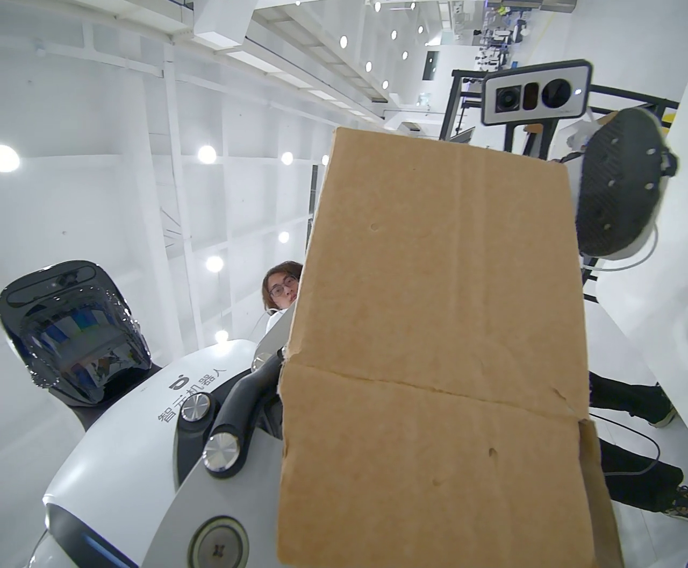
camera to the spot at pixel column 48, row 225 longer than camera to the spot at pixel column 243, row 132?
no
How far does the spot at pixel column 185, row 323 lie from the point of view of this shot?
roughly 2.92 metres
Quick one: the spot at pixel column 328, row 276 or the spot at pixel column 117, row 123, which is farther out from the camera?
the spot at pixel column 117, row 123
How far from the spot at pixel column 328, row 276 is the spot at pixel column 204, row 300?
roughly 3.42 metres
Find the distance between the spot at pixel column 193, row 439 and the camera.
roughly 0.07 metres
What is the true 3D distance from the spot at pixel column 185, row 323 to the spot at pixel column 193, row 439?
roughly 3.30 metres
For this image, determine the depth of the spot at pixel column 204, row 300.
roughly 3.12 metres
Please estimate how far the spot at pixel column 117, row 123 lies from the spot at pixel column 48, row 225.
roughly 0.95 metres
